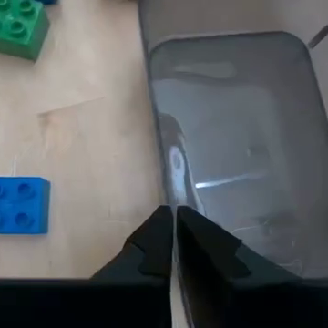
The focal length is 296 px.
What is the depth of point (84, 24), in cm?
21.0
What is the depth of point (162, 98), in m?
0.201
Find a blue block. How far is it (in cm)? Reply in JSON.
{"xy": [16, 205], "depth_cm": 16.3}
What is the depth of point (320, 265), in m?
0.180
